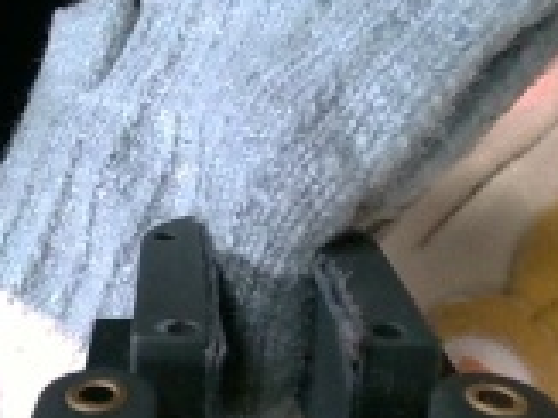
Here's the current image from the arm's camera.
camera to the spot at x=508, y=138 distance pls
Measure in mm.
The camera is 226 mm from the spot at x=508, y=138.
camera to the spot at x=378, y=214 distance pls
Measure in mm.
The camera is 101 mm from the spot at x=378, y=214.
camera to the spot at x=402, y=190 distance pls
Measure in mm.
The camera is 100 mm from the spot at x=402, y=190.
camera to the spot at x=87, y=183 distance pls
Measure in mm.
The camera is 126 mm from the spot at x=87, y=183.
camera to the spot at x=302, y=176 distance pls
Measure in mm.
The camera is 97 mm from the spot at x=302, y=176.
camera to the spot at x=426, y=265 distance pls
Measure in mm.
The camera is 208 mm from the spot at x=426, y=265.
